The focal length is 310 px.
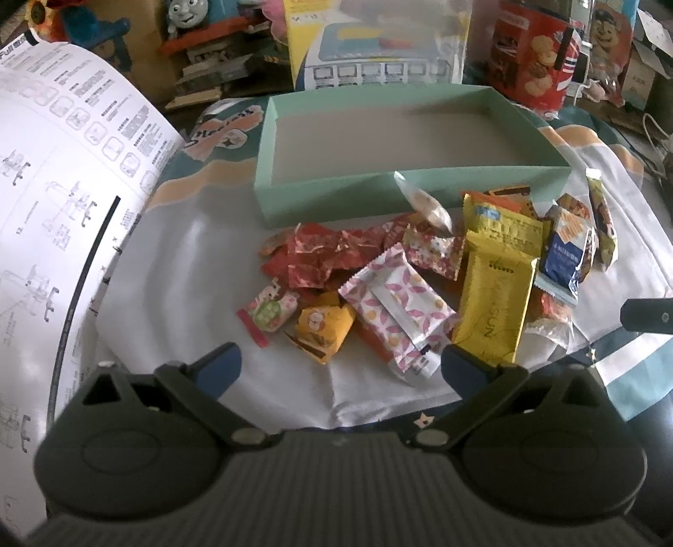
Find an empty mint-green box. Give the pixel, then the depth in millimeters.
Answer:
(324, 198), 312 millimeters

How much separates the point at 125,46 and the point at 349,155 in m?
0.640

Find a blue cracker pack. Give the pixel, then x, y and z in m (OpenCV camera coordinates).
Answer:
(564,257), at (0.205, -0.013, 0.234)

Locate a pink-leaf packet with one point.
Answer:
(400, 312)

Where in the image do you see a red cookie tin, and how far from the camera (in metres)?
(534, 59), 0.405 metres

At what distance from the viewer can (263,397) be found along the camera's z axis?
0.233 meters

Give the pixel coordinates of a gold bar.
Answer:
[494, 299]

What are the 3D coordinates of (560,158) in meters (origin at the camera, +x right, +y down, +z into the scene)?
(0.288, -0.148, 0.317)

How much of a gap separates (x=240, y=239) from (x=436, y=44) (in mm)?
455

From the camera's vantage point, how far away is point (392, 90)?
0.438 m

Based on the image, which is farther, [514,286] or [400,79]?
[400,79]

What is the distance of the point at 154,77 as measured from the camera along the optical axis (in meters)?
0.551

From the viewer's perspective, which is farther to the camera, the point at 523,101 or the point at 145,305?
the point at 523,101

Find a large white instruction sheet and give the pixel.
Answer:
[63, 189]

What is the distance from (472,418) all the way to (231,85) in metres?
0.734

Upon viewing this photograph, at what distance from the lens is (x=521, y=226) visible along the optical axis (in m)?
0.254

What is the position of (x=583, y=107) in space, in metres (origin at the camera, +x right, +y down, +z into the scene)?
(0.613, -0.412, 0.525)

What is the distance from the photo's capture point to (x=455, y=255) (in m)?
0.251

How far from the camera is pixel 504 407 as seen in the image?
0.071 meters

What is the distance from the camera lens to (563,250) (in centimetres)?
23.5

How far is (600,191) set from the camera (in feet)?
0.895

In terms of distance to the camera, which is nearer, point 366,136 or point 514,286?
point 514,286

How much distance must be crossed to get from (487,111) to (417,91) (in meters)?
0.136
